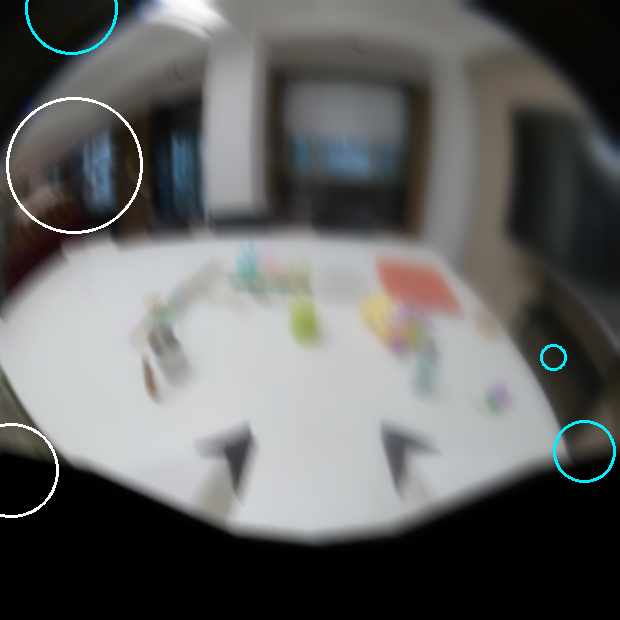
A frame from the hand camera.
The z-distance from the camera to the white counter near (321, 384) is 524 mm.
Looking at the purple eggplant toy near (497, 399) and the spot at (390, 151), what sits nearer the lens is the purple eggplant toy near (497, 399).
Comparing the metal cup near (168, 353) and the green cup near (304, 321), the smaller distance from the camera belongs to the metal cup.
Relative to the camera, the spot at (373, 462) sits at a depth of 366 mm.
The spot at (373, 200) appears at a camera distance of 4748 mm.
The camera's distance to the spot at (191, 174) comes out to 4566 mm.
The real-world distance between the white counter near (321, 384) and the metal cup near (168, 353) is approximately 343 mm.
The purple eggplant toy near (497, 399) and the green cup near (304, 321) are 503 mm apart.
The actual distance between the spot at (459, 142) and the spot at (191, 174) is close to 5177 mm.
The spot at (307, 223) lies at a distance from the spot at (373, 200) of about 1469 mm.
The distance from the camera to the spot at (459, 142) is 2115 mm.
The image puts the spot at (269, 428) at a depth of 429 mm.
